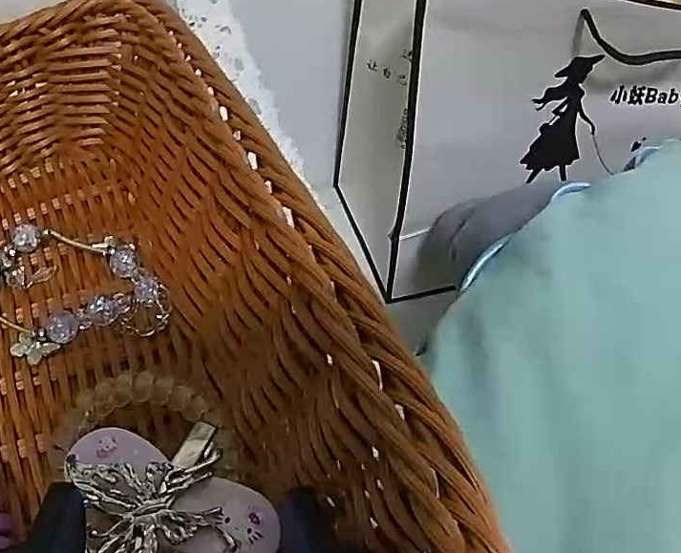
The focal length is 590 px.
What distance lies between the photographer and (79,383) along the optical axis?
14.9cm

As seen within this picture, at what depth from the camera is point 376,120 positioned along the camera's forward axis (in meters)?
0.44

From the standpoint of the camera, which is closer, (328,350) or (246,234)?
(328,350)

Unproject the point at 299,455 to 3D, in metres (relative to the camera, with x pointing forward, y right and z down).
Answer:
(0.127, -0.008, 0.039)

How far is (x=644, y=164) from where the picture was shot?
0.621 ft

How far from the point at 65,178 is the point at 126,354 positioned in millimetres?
91

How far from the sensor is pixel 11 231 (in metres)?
0.17

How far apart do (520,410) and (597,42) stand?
267 mm

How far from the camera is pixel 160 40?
0.589ft

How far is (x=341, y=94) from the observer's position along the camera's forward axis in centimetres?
44.9

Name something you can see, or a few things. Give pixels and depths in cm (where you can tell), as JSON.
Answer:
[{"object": "crystal bead bracelet", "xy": [81, 287]}, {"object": "brown wicker basket", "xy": [282, 249], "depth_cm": 13.0}, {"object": "white paper bag", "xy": [549, 96], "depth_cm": 37.4}, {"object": "silver butterfly hair clip", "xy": [148, 517], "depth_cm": 11.3}, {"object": "tan coil hair tie", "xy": [138, 393]}]

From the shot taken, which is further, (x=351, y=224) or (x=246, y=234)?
(x=351, y=224)

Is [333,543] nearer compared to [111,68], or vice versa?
[333,543]

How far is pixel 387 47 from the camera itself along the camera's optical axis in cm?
38.8

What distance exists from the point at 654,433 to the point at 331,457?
102mm

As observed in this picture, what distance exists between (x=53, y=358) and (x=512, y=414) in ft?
0.44

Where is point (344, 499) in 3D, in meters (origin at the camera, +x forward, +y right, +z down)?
(0.115, 0.002, 0.045)

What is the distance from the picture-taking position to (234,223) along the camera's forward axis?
150mm
